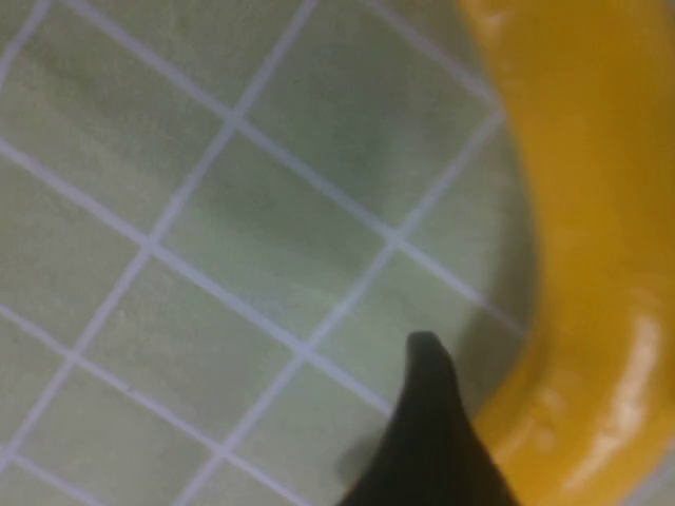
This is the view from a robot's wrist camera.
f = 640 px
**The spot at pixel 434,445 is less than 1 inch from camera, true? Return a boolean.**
false

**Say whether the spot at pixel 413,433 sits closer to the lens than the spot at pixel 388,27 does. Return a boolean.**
true

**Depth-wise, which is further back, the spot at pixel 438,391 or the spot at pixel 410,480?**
spot at pixel 438,391

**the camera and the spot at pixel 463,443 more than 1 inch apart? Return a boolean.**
true

